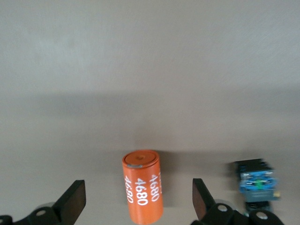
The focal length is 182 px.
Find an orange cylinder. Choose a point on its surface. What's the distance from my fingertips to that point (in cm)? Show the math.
Where the fingertips would meet: pixel (140, 183), depth ~ 16.4 cm
Orange cylinder: pixel (143, 191), depth ~ 21.1 cm
Ahead = object depth - fingertip depth = 21.1 - 16.4 = 4.7 cm
Right of the fingertips ~ 0.1 cm
Down from the fingertips ~ 2.8 cm
Total distance = sqrt(ahead**2 + right**2 + down**2) = sqrt(4.7**2 + 0.1**2 + 2.8**2) = 5.5 cm
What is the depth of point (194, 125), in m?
0.23
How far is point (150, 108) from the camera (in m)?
0.23
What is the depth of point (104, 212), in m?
0.27
